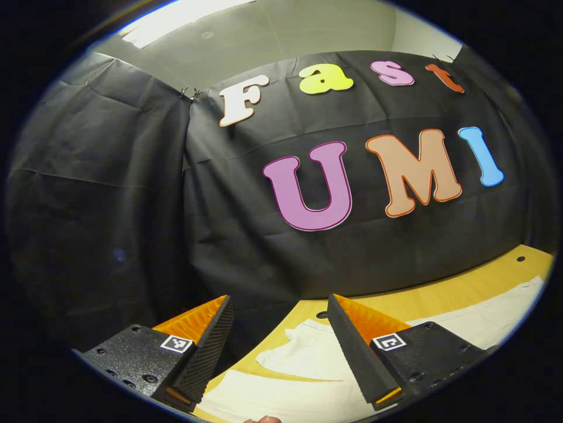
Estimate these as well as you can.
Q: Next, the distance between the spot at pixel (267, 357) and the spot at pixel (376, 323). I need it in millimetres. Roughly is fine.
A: 418
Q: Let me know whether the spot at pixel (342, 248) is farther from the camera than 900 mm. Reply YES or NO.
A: NO
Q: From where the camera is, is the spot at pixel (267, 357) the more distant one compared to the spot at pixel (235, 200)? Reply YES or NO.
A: NO
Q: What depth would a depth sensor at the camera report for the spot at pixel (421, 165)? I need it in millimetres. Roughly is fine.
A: 481
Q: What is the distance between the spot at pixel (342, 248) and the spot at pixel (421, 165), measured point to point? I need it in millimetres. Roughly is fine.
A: 426
